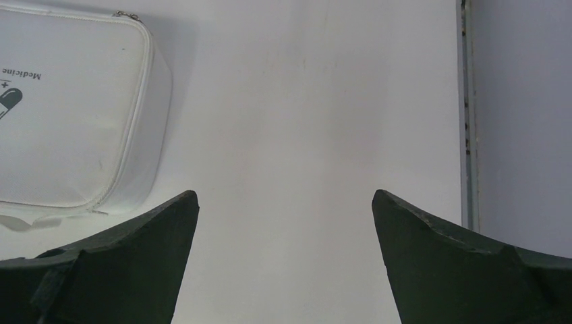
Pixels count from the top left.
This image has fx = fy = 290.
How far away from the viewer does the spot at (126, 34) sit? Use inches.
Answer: 13 in
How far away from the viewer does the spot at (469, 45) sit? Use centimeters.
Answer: 50 cm
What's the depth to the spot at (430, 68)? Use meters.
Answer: 0.46 m
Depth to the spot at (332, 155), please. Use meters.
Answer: 0.40 m
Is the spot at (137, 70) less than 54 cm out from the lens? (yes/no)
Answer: yes
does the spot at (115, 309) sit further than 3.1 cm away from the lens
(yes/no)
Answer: yes
